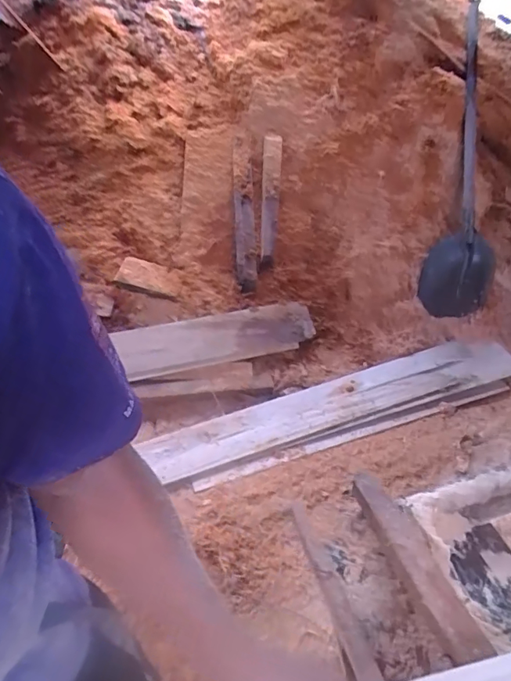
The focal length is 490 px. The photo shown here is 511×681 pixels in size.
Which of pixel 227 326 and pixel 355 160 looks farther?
pixel 355 160

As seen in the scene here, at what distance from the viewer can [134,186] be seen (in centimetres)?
199.9

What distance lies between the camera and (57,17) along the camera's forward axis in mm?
2091

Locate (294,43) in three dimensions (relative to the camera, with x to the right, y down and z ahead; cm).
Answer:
(16.0, -121.3, 204.3)

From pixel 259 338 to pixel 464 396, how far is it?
0.72 meters

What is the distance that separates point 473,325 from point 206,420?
1.05 metres

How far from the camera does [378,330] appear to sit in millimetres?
1821

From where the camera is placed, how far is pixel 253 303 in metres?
1.81

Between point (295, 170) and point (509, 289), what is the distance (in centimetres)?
96.1

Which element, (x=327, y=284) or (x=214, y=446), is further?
(x=327, y=284)

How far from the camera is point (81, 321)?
24.1 cm

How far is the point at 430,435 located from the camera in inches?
61.17

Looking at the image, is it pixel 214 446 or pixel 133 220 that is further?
pixel 133 220

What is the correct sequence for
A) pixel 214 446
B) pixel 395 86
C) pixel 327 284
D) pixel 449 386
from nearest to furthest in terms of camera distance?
1. pixel 214 446
2. pixel 449 386
3. pixel 327 284
4. pixel 395 86

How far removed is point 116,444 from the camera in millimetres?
313

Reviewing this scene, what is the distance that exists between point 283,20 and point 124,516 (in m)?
2.08

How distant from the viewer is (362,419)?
1579 mm

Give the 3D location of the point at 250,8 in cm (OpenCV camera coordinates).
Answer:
(-2.3, -139.3, 210.6)

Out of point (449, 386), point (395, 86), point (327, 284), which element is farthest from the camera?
point (395, 86)

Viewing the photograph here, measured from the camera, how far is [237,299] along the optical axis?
6.008ft

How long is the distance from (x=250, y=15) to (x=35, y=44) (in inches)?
35.81

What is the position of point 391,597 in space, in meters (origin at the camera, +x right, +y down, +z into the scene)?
(0.210, 0.398, 0.752)

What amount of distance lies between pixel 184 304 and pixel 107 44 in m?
1.22
